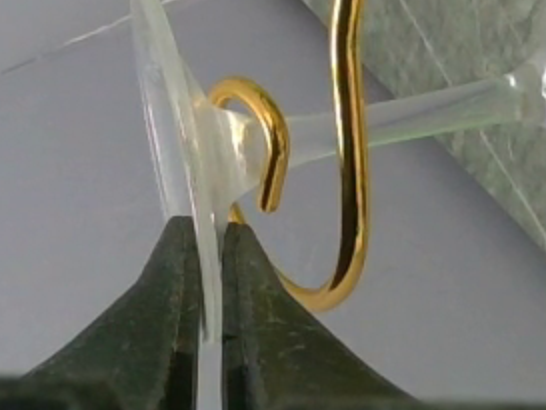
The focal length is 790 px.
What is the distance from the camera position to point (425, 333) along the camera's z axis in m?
0.521

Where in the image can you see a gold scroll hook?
(353, 149)

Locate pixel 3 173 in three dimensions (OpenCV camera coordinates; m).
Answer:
(-0.194, -0.023, 0.552)

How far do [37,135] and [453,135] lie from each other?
301 millimetres

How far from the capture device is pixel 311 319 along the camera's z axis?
3.80 inches

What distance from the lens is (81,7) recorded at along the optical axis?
23.82 inches

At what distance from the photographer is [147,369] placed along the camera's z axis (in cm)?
8.0

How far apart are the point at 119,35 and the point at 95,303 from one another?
0.789ft

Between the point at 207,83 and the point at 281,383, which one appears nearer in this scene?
the point at 281,383

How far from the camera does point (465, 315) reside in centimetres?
53.1

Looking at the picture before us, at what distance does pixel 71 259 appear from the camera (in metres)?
0.522

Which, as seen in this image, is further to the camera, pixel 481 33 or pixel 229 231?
pixel 481 33

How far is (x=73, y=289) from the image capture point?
1.677 feet

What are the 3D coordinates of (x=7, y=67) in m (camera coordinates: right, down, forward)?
(-0.211, -0.109, 0.602)

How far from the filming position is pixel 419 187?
58.0 centimetres

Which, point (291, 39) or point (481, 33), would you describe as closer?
point (481, 33)
